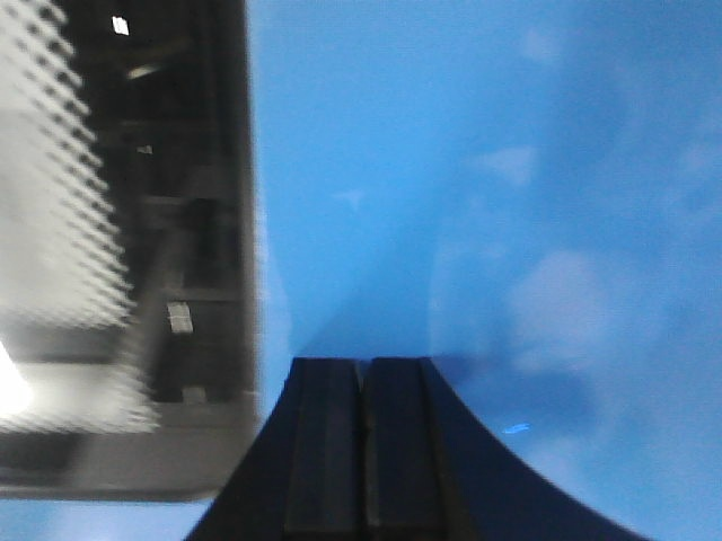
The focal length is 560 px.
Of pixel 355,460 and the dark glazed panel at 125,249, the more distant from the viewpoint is the dark glazed panel at 125,249.
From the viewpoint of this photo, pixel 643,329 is 108 mm away.
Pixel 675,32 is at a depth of 80 mm.
